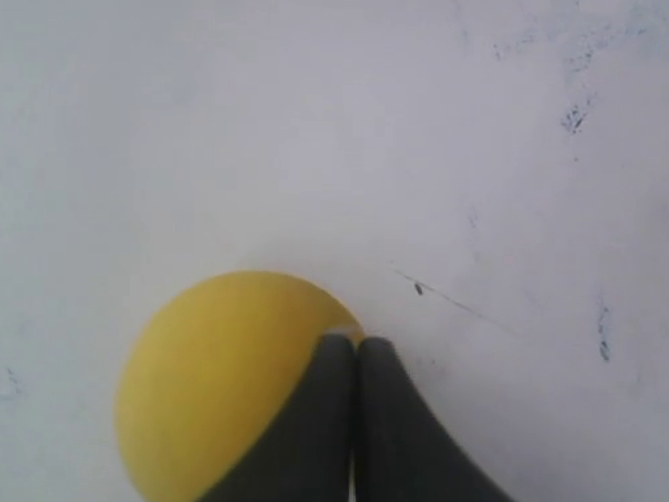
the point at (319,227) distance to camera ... 18 cm
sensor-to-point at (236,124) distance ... 18 cm
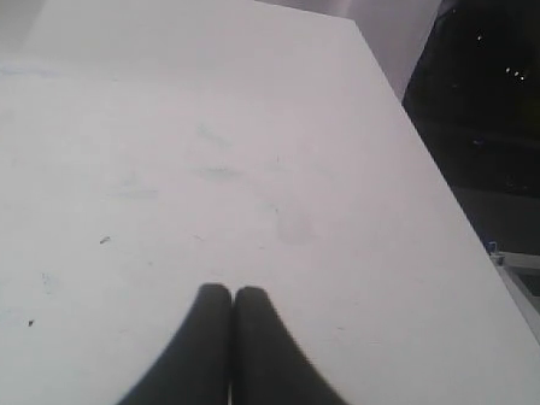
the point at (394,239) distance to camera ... 41 cm
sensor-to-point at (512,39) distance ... 131 cm
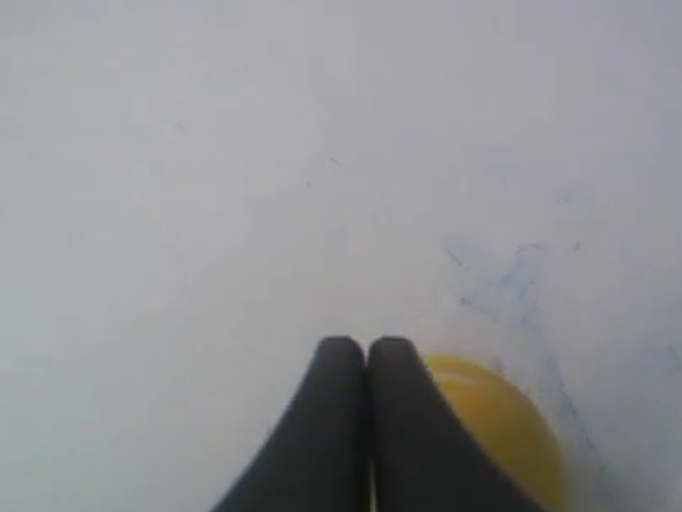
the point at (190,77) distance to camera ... 23 cm
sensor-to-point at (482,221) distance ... 22 cm
